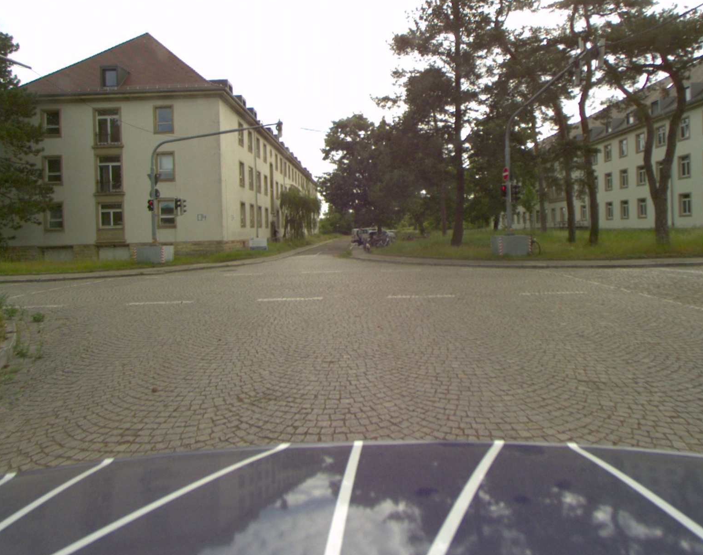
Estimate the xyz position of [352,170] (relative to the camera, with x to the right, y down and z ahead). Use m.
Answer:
(0.08, -9.51, 36.10)

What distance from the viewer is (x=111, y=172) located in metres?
30.5

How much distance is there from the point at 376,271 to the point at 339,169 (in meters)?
22.4

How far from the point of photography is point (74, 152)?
99.1 ft

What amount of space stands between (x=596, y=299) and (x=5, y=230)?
3819 cm

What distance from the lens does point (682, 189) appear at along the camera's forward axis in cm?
3759

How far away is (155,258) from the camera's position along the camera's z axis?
21.0m

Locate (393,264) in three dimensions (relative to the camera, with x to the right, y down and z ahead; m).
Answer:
(1.89, -0.62, 19.12)

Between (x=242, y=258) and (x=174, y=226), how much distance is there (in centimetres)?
728

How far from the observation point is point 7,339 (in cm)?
686

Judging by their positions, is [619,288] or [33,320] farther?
[619,288]

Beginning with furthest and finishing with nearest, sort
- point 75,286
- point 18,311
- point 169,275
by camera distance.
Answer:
1. point 169,275
2. point 75,286
3. point 18,311

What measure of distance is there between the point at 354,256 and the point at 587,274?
540 inches

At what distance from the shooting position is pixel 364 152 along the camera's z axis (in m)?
37.0

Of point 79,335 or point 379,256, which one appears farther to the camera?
point 379,256

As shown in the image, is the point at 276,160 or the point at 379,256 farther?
the point at 276,160

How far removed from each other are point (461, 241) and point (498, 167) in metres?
5.59

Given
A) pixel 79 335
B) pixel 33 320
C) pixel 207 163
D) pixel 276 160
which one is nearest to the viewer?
pixel 79 335

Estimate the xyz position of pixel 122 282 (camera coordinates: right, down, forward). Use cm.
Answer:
(-831, 15, 1535)

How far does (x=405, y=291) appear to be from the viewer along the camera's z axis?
10.9 meters

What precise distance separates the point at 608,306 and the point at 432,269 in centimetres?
832

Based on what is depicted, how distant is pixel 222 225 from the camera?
100ft

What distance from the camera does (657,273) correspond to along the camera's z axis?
13768mm
